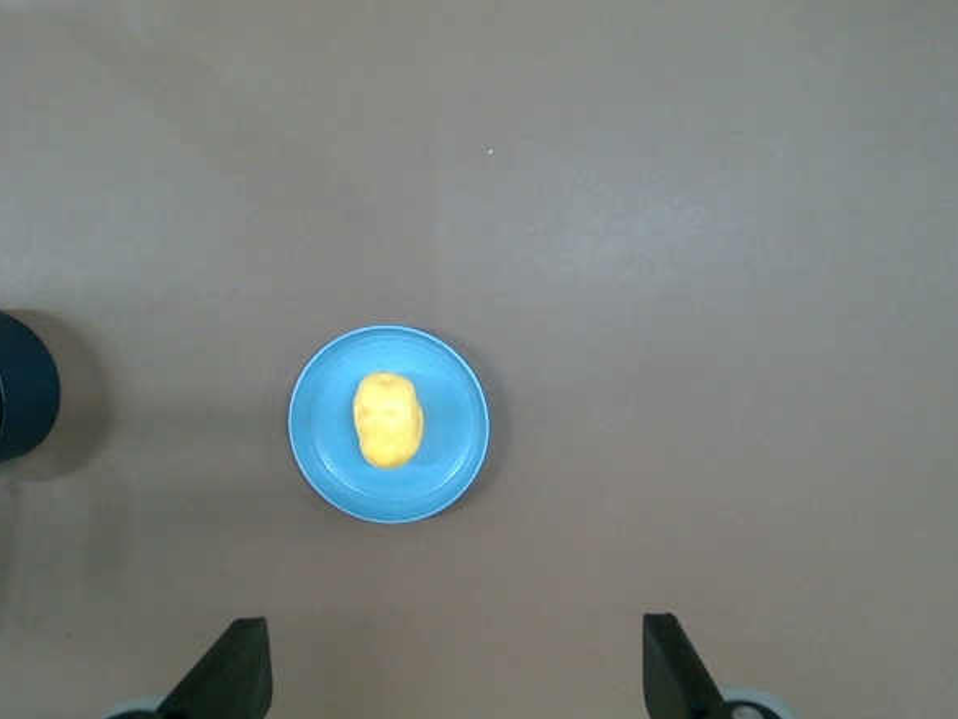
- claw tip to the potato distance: 427 mm
